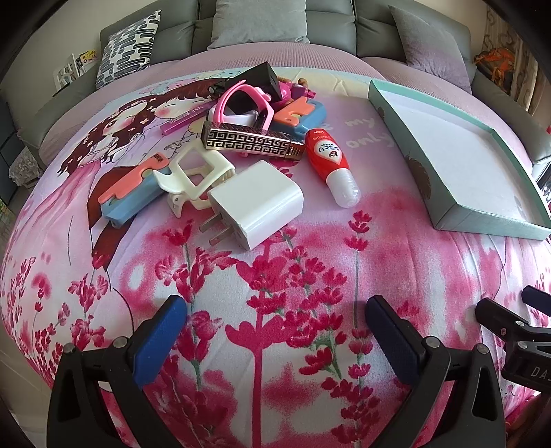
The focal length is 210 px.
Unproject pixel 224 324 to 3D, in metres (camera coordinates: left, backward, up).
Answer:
(0.026, -0.101, -0.045)

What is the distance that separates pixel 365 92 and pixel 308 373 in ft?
1.18

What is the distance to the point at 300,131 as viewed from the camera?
0.17 m

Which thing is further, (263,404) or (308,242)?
(308,242)

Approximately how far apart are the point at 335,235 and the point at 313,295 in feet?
0.14

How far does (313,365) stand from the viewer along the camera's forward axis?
89 millimetres

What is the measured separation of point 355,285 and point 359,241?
0.03m

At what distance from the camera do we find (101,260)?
11.8 cm

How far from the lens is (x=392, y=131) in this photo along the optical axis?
18.3 cm

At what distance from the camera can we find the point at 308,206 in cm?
14.1

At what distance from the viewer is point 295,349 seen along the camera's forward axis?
93mm

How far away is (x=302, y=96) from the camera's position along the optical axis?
8.40 inches

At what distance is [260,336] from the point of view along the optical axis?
9.7 cm

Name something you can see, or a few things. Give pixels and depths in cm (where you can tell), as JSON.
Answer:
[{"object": "cream clip", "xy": [193, 176]}, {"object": "black block", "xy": [262, 79], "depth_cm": 15.3}, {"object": "pink watch", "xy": [241, 107], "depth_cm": 17.5}, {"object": "patterned bar", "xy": [251, 144], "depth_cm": 14.1}, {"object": "red bottle", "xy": [328, 155], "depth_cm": 14.3}]

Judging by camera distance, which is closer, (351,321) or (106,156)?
(351,321)

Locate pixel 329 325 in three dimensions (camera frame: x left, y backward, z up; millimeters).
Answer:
(-28, -99, -45)

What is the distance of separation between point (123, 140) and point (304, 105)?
234 millimetres

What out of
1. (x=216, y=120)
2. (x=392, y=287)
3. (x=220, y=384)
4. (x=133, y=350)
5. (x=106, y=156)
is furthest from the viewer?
(x=106, y=156)
